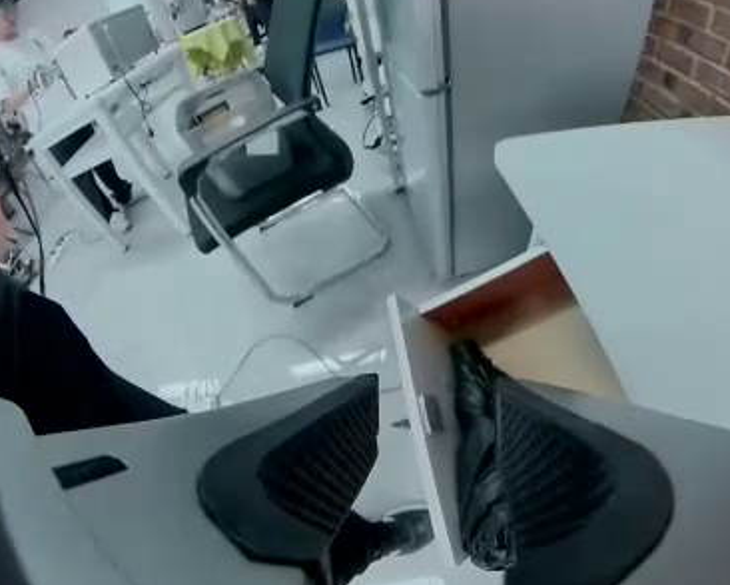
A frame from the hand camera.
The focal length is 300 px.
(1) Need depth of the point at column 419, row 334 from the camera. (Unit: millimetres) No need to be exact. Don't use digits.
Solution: three hundred eighty-nine millimetres
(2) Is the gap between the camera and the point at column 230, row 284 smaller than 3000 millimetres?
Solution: yes
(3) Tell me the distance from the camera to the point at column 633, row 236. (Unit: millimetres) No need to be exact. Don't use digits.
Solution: one hundred seventy-three millimetres
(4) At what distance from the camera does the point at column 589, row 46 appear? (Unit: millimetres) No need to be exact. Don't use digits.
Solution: three hundred fifty-nine millimetres
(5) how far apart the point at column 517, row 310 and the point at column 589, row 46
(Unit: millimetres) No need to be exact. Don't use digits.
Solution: five hundred fifty-one millimetres
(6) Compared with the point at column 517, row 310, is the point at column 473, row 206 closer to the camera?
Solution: no
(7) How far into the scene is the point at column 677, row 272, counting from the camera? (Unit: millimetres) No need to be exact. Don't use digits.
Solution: one hundred fifty-one millimetres
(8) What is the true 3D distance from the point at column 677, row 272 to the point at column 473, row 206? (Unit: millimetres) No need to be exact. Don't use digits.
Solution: six hundred nine millimetres
